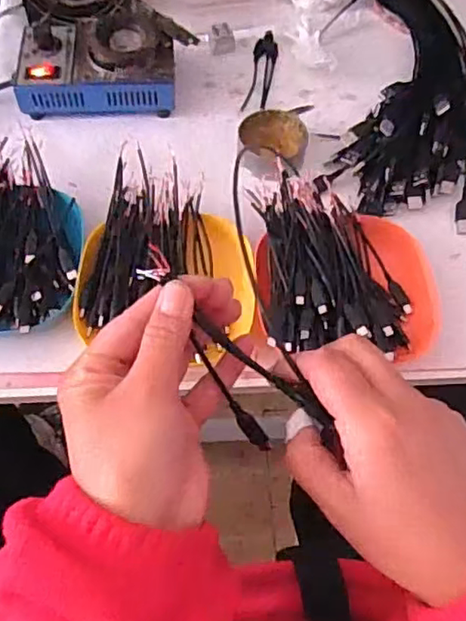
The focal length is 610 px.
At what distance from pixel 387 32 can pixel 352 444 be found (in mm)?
538

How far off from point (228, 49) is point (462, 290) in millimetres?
350

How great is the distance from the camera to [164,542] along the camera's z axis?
24.9 cm

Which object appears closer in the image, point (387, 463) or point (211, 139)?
point (387, 463)

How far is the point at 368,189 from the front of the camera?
545mm

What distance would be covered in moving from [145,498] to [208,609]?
2.11 inches

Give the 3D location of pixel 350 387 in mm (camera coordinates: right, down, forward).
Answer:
(54, 35, 278)

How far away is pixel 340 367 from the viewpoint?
0.288 metres

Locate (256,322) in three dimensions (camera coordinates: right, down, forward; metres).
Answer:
(0.017, 0.009, 0.449)

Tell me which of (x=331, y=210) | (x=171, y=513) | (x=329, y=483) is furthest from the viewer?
(x=331, y=210)

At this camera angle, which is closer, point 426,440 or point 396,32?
point 426,440

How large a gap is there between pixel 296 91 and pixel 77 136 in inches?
8.89

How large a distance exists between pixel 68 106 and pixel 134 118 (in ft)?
0.209

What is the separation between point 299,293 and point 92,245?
0.169 metres

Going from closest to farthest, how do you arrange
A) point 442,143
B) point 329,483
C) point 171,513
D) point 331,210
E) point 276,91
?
point 171,513
point 329,483
point 331,210
point 442,143
point 276,91

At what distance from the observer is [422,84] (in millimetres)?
594

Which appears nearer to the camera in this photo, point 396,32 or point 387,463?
point 387,463

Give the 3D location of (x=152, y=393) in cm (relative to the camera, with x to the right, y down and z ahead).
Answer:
(-3.6, 3.7, 26.7)

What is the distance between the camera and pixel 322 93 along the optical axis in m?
0.620

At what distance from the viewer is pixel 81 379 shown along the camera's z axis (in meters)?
0.284

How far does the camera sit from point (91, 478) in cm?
26.2

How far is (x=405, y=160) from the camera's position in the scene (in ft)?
1.814

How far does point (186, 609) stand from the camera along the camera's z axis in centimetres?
24.2
